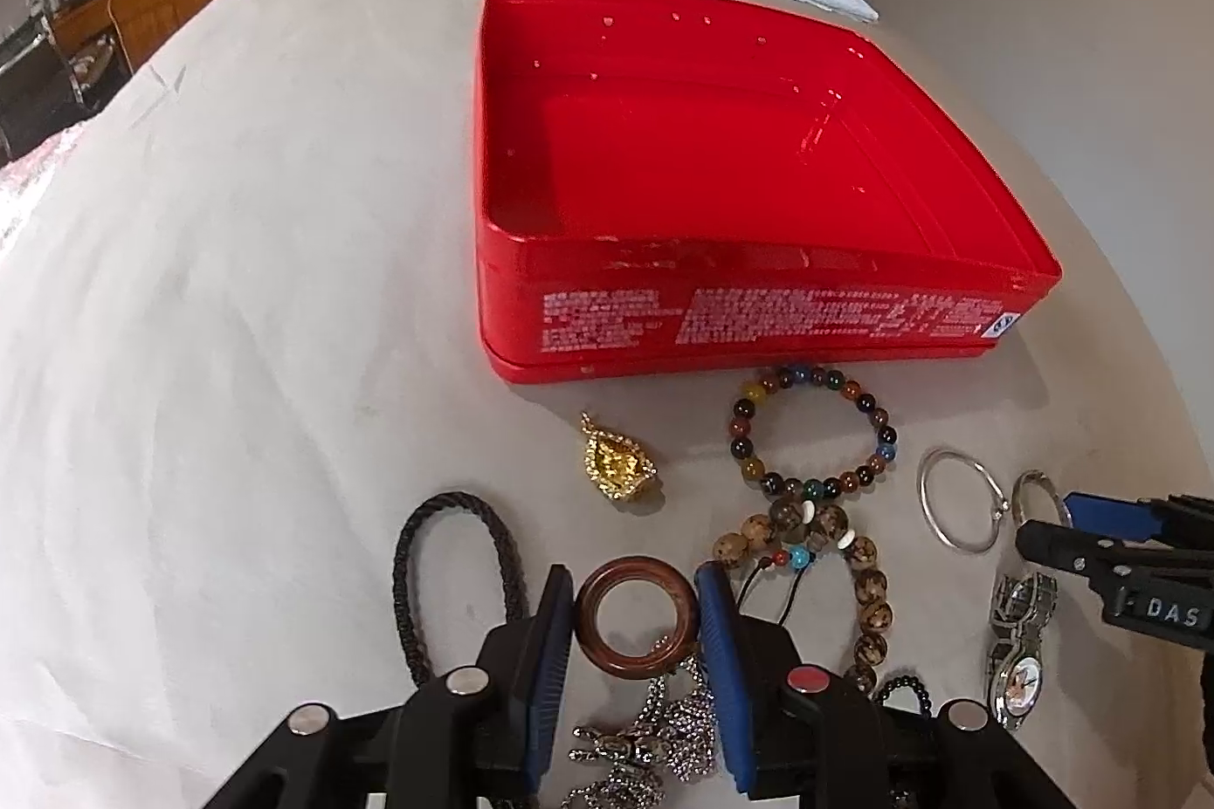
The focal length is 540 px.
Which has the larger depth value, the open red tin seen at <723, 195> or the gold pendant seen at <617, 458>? The open red tin is the more distant one.
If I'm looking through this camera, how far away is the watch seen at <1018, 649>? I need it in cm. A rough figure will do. Approximately 16 cm.
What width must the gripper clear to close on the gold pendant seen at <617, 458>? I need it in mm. Around 28 mm, I'd say.
